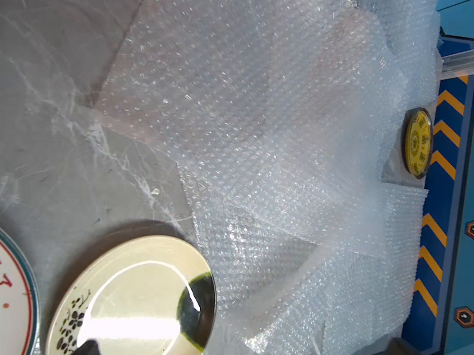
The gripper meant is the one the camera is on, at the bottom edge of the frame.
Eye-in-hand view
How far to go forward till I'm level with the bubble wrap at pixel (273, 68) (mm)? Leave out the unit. 322
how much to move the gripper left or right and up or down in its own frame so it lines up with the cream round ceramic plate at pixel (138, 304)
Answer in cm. left 9.9 and down 12.0
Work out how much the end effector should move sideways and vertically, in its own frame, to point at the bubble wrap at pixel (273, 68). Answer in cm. right 3.5 and up 5.3
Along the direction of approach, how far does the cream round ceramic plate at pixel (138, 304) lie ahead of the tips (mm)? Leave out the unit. 132
